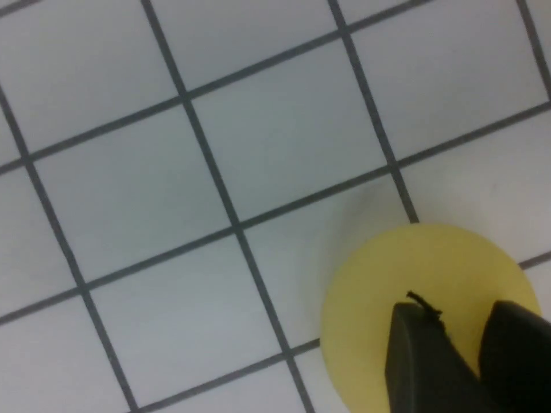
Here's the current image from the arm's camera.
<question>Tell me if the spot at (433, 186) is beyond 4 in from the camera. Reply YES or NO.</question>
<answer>YES.</answer>
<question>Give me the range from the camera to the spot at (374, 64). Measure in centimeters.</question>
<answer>Around 14.7 cm.</answer>
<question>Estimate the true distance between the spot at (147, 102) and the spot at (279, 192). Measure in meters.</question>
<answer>Around 0.045 m.</answer>
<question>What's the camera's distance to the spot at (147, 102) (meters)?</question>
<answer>Around 0.146 m.</answer>
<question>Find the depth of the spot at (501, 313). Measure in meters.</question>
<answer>Around 0.110 m.</answer>
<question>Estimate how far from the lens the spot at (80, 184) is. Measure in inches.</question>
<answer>Around 5.8 in.</answer>
